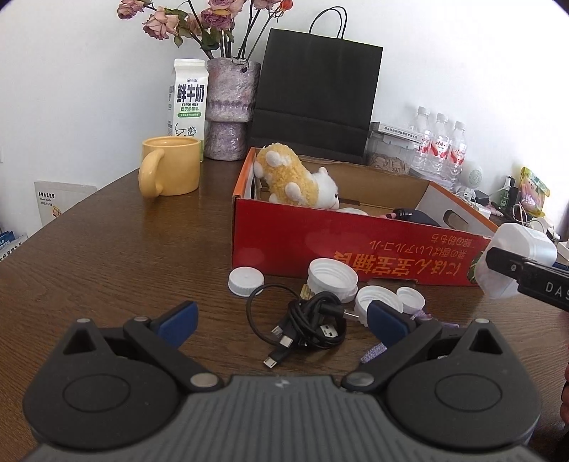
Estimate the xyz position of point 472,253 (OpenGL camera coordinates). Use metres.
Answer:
(0.208, -0.017, -0.238)

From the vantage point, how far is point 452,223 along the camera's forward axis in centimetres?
36.1

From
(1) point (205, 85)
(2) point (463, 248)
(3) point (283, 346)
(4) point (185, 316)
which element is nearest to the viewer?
(4) point (185, 316)

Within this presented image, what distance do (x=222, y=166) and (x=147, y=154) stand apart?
0.224m

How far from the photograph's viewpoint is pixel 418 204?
454 mm

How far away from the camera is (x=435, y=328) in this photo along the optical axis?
8.2 centimetres

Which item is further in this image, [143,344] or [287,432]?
[143,344]

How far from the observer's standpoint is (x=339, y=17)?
1.608 feet

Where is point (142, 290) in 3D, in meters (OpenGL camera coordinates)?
(-0.116, -0.044, -0.195)

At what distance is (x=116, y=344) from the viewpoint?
7.7 centimetres

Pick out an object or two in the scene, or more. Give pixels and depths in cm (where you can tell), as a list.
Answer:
- coiled black cable (309, 320)
- yellow mug (171, 171): 34.9 cm
- milk carton (187, 103): 47.5 cm
- red box (320, 245): 22.3 cm
- black paper bag (317, 96): 51.3 cm
- yellow-and-white plush toy (299, 181): 32.1 cm

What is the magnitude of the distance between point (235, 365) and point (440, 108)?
2.534 feet

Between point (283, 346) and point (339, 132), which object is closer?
point (283, 346)

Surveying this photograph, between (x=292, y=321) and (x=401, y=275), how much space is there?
141 millimetres

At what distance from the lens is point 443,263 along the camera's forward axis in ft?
0.794

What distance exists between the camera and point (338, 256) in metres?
0.230

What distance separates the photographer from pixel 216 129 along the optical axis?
0.559 meters

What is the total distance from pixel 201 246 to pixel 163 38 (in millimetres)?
446
